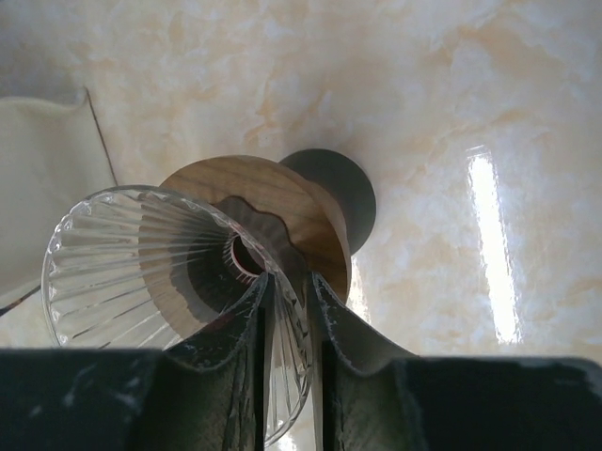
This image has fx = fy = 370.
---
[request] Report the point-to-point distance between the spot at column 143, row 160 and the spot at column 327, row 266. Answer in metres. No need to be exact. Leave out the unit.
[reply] 0.24
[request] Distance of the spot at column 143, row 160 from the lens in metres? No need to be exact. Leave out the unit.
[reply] 0.33
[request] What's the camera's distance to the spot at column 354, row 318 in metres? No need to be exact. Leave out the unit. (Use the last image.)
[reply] 0.10
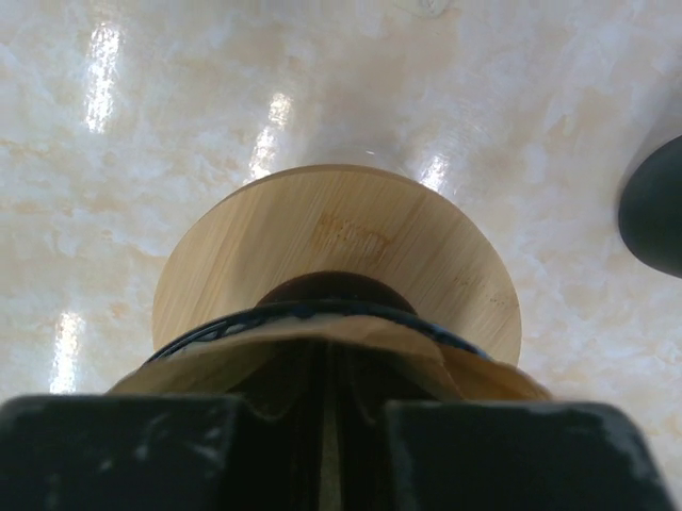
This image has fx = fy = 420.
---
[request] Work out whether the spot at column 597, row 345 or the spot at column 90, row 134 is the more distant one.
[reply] spot at column 597, row 345
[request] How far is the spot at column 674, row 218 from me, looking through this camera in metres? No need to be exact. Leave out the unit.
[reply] 0.22
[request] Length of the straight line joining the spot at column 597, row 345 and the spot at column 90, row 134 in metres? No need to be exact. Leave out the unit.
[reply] 0.37
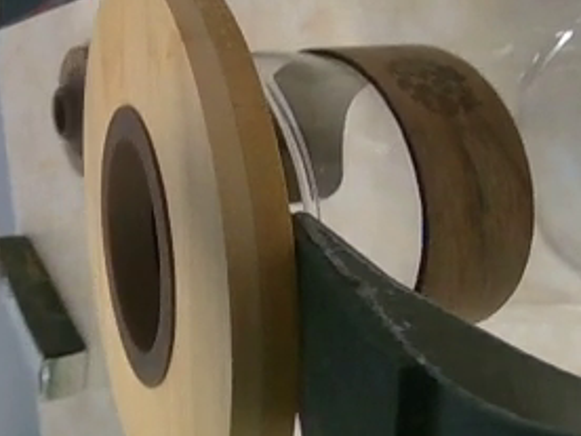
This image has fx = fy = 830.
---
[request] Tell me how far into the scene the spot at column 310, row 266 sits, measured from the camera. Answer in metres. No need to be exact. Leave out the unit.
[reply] 0.13
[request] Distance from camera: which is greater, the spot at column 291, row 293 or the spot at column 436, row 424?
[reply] spot at column 291, row 293
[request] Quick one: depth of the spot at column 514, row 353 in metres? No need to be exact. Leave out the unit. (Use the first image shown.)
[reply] 0.28
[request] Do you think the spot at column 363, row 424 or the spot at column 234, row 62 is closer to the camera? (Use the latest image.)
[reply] spot at column 363, row 424
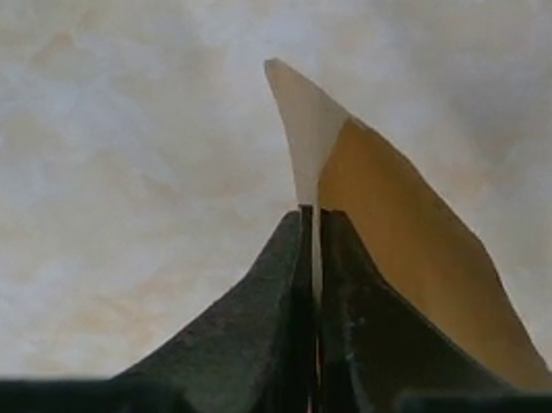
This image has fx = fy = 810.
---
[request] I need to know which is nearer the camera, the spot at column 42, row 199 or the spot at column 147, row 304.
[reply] spot at column 42, row 199
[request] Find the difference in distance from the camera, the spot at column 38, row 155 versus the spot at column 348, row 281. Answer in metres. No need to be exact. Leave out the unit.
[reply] 0.19
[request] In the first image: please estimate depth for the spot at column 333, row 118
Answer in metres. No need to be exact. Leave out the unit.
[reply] 0.27
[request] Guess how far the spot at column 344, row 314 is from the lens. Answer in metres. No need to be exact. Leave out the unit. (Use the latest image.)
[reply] 0.10
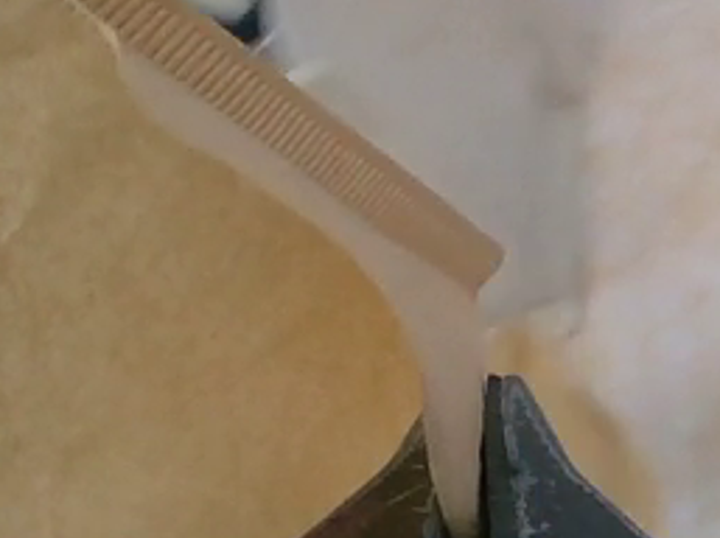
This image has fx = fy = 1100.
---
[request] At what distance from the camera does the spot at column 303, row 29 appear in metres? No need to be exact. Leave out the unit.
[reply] 0.37
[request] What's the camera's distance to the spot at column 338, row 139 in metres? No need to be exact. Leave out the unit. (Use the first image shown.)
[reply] 0.27
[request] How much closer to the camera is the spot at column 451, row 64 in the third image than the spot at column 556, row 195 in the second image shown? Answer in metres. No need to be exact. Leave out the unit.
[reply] 0.06
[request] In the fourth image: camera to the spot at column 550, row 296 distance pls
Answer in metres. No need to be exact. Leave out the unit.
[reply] 0.36
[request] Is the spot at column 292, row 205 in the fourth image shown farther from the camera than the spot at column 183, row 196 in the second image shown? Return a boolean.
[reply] true
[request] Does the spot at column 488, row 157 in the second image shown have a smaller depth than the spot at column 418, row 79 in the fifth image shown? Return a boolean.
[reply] true
